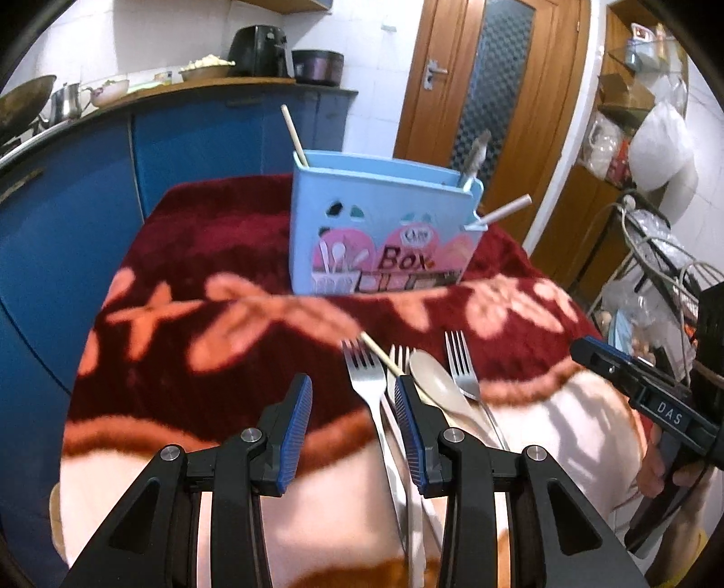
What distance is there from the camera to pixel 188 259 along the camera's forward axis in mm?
260

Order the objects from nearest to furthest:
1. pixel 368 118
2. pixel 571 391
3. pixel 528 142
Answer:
pixel 571 391
pixel 528 142
pixel 368 118

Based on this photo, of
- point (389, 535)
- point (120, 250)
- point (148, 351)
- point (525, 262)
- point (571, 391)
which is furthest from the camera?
point (120, 250)

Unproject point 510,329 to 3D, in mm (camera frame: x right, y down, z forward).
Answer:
(154, 20, 250)

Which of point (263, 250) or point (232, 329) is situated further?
point (263, 250)

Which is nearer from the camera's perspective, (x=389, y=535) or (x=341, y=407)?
(x=389, y=535)

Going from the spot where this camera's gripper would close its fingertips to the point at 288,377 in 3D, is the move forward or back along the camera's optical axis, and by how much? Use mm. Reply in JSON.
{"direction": "forward", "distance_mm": 51}

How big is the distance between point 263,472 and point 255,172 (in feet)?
3.069

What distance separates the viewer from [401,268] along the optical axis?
0.820 ft

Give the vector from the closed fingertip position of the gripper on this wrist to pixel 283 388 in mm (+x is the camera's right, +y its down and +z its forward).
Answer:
(-48, 17, 45)

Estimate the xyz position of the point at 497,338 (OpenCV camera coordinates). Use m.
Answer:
(0.132, 0.027, 0.238)

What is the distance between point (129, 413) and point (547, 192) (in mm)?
1722

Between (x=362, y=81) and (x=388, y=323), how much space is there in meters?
1.503

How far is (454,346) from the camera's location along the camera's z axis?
0.219 m

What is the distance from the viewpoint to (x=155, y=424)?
13.6 cm

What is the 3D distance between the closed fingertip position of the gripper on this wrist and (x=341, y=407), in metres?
0.051

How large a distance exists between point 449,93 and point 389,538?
1.583m

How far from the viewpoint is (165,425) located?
13.8 centimetres

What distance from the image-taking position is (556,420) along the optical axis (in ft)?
0.583

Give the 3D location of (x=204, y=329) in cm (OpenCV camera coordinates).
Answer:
(-11.8, 1.6, 19.6)

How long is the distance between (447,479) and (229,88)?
2.728ft

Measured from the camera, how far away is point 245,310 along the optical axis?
0.710 feet

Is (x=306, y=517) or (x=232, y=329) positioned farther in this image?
(x=232, y=329)

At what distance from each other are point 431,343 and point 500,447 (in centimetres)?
10.1

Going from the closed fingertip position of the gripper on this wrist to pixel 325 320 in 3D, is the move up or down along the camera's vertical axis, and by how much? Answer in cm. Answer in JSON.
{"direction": "up", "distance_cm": 2.6}

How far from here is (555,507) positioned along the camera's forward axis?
0.046 meters

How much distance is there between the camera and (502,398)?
19.0cm
